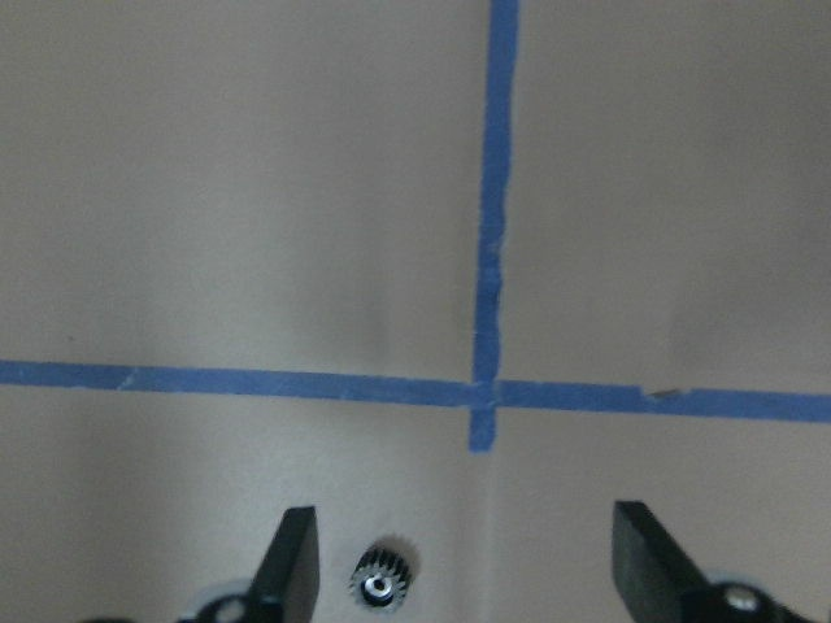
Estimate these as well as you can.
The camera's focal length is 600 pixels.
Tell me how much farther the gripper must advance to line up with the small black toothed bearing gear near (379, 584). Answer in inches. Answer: 3 inches
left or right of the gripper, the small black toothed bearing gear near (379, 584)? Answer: Left
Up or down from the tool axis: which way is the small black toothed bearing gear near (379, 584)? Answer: Down
